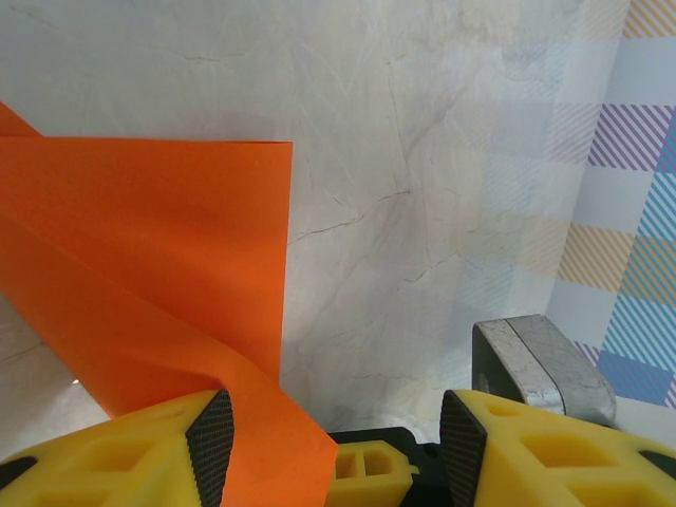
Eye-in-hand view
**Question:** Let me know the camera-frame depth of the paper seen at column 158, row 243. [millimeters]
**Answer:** 98 millimeters

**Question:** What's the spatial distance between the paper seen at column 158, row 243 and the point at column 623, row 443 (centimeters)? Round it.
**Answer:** 10 centimeters

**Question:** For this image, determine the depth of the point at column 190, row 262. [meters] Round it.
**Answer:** 0.11 meters

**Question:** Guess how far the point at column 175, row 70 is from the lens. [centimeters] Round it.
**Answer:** 9 centimeters

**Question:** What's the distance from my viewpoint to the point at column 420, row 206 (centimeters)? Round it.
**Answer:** 20 centimeters

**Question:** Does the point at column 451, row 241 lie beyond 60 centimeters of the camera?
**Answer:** no

